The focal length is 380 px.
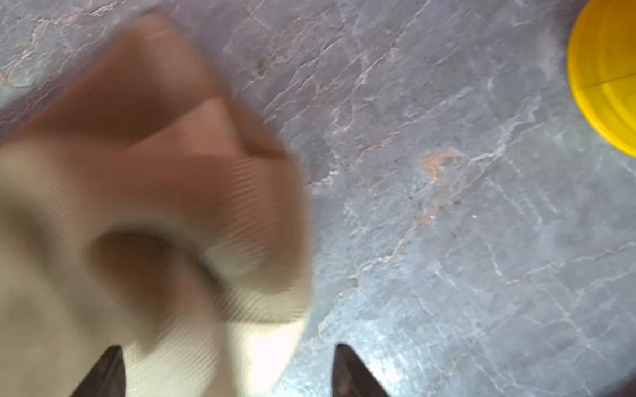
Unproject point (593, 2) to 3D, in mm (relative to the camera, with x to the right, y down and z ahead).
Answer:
(133, -93, 222)

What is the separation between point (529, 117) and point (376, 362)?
5.49 inches

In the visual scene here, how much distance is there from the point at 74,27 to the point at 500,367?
27.7cm

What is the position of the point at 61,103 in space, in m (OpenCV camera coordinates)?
(-0.136, -0.046, 0.172)

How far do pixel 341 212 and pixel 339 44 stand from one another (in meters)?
0.083

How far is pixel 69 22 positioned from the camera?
0.590 ft

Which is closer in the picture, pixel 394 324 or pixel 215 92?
pixel 215 92

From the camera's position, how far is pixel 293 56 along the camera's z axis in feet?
0.664

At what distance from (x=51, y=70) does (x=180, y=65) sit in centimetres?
7.5

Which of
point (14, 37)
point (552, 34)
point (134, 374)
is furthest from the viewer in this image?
point (552, 34)

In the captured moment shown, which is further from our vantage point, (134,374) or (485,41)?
(485,41)

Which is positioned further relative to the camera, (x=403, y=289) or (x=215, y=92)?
(x=403, y=289)

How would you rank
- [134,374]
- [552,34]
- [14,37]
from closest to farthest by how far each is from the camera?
[134,374]
[14,37]
[552,34]

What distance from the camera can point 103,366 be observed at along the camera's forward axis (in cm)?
8.0

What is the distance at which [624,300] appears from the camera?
231mm

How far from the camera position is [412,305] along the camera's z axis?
0.214 meters

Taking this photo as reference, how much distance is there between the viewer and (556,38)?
0.738 ft

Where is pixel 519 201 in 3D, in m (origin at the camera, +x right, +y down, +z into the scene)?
(0.096, 0.000, 0.223)

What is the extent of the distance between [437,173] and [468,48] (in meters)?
0.064

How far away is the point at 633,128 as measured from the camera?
207 millimetres

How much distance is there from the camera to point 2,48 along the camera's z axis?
17.3 centimetres

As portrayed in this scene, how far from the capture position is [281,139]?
0.660 feet

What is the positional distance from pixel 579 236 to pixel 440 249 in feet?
0.219
